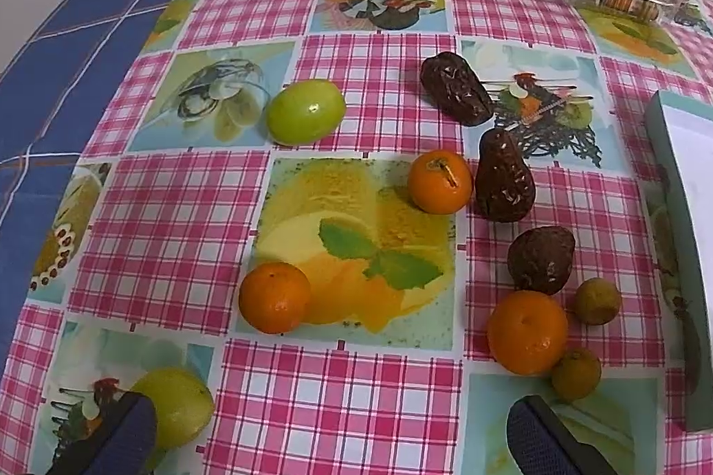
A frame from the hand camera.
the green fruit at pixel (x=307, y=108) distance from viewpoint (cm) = 23.3
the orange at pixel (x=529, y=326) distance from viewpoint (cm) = 16.7
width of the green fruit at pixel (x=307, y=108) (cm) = 4.8
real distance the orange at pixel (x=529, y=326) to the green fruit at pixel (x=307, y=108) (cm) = 16.7
